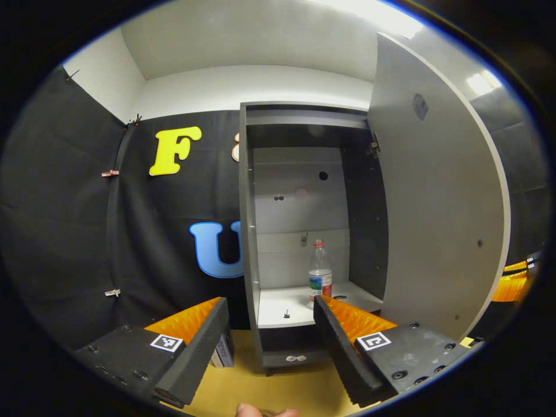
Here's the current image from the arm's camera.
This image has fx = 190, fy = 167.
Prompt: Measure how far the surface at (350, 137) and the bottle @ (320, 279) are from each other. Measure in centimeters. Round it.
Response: Roughly 51 centimeters.

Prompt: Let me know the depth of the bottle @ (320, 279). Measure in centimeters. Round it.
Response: Roughly 44 centimeters.

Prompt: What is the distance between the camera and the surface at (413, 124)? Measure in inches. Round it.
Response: Roughly 11 inches.

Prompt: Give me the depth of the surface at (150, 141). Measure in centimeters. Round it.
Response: Roughly 81 centimeters.

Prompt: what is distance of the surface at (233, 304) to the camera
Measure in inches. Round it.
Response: Roughly 31 inches.

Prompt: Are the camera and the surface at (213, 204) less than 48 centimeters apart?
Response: Nope.

